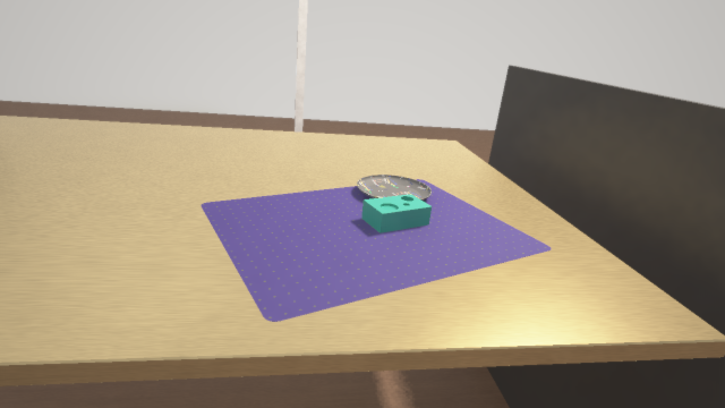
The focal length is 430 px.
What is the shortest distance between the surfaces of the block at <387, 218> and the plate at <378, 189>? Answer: 1 cm
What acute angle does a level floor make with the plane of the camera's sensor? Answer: 68 degrees
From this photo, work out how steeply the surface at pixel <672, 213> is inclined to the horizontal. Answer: 90 degrees
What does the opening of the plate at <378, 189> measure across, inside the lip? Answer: 16 cm
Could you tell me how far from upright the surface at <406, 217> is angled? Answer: 1 degree
